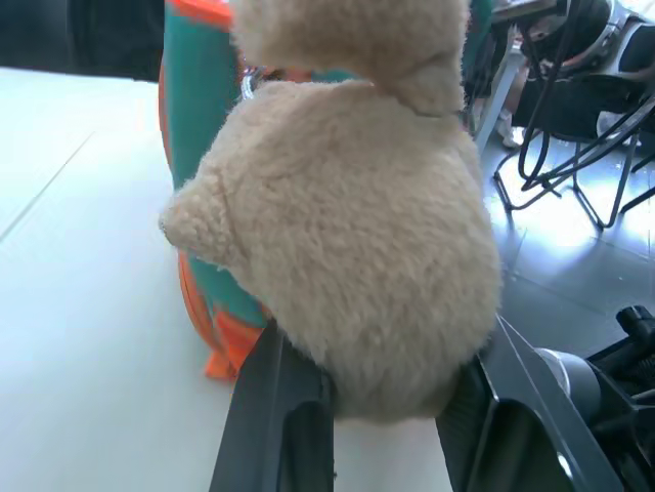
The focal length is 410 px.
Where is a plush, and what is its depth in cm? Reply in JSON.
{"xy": [333, 195], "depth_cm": 6.3}
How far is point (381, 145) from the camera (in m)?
0.065
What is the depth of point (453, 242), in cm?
6.0
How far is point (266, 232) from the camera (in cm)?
6.4
